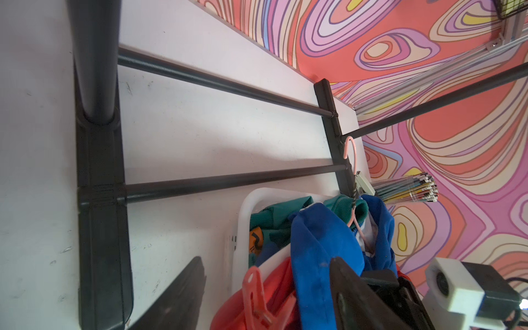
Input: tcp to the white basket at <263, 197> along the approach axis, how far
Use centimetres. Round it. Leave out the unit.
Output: 11
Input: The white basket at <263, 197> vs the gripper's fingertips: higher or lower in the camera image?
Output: Higher
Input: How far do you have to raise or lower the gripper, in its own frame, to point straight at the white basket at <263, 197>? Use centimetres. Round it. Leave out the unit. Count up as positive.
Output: -4
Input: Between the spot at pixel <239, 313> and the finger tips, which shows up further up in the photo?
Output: The finger tips
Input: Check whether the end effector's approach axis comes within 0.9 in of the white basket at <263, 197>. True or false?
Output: False
